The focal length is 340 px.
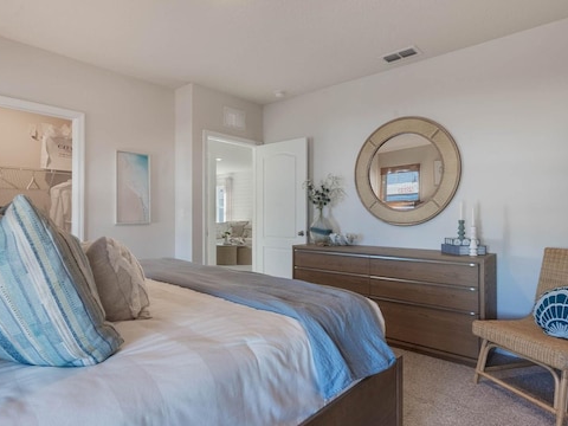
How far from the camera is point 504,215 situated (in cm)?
273

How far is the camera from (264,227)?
4.31m

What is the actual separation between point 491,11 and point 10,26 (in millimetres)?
3481

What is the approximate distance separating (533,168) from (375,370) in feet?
7.27

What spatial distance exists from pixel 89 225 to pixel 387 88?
315cm

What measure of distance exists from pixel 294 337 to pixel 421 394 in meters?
1.47

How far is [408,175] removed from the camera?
324 cm

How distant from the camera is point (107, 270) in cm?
119

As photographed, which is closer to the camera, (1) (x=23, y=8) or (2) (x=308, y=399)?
(2) (x=308, y=399)

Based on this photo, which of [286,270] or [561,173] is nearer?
[561,173]

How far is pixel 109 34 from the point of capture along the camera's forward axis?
2671 mm

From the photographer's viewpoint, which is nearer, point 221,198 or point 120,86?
point 120,86

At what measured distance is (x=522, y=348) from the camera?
1.91 m

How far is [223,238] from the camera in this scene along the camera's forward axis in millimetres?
7989

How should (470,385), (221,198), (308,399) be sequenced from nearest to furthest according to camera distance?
(308,399) < (470,385) < (221,198)

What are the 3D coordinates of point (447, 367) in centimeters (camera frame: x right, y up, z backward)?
(120, -113, -250)

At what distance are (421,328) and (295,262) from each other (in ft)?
4.40

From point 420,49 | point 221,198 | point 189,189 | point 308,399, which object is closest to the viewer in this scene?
point 308,399

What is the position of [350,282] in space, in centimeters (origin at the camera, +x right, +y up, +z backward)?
(60, -62, -309)

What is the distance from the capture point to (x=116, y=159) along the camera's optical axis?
340cm

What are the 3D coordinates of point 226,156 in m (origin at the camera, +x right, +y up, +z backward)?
(-1.19, 1.16, -7.08)

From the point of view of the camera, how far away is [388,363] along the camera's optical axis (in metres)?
1.42

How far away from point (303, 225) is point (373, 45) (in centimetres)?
193
